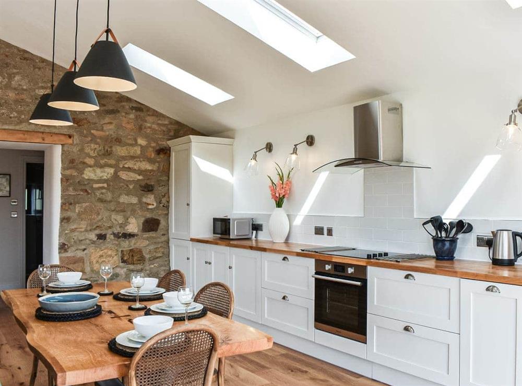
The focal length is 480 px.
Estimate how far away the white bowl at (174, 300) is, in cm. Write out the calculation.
Opposite edges: (162, 294), (183, 306)
Real size ≈ 12.0 cm
Apparent size = √((183 − 162)² + (306 − 294)²) = 24 px
Distance = focal length × real size ÷ apparent size = 480 × 12.0 ÷ 24 = 240.0 cm
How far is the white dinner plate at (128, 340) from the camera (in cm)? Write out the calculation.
Opposite edges: (115, 340), (144, 340)
Real size ≈ 11.5 cm
Apparent size = 144 − 115 = 29 px
Distance = focal length × real size ÷ apparent size = 480 × 11.5 ÷ 29 = 190.3 cm
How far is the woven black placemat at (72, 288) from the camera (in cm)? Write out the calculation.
Opposite edges: (47, 289), (92, 286)
Real size ≈ 29.1 cm
Apparent size = √((92 − 47)² + (289 − 286)²) = 45 px
Distance = focal length × real size ÷ apparent size = 480 × 29.1 ÷ 45 = 310.4 cm
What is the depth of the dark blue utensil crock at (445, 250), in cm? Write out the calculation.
Opposite edges: (432, 245), (457, 245)
Real size ≈ 17.7 cm
Apparent size = 457 − 432 = 25 px
Distance = focal length × real size ÷ apparent size = 480 × 17.7 ÷ 25 = 339.8 cm
